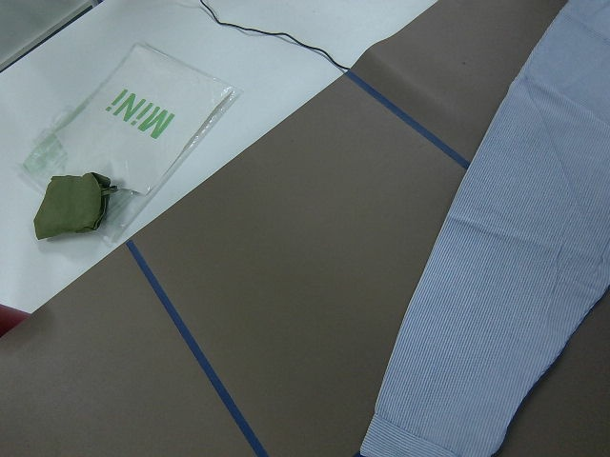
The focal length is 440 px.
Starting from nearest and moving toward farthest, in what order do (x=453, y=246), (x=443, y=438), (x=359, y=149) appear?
1. (x=443, y=438)
2. (x=453, y=246)
3. (x=359, y=149)

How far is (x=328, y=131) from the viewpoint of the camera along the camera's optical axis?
0.620 metres

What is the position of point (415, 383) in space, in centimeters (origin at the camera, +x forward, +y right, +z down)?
(46.1, 11.4, 15.9)

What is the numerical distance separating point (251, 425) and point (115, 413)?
0.544ft

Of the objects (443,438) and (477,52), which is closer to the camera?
(443,438)

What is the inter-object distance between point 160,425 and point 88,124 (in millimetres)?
624

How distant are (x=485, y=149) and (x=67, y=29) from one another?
0.968 m

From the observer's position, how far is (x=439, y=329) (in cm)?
48.0

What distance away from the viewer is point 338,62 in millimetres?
809

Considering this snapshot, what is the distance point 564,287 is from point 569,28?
14.86 inches

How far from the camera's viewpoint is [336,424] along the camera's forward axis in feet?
1.521

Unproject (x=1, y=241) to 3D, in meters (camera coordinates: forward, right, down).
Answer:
(0.786, -0.541, 0.018)

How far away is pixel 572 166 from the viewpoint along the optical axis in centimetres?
52.4

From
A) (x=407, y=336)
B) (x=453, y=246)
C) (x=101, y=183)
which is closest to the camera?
(x=407, y=336)

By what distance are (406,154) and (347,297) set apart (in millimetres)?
206

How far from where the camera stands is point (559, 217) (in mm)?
504

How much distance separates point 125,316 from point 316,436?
11.13 inches

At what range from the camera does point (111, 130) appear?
848 mm

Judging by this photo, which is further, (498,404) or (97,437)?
(97,437)

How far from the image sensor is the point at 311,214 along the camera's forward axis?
0.572m

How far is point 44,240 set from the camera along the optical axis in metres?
0.767

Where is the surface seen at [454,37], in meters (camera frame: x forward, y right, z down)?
(0.643, 0.216, -0.282)

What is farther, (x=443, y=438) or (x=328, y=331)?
(x=328, y=331)
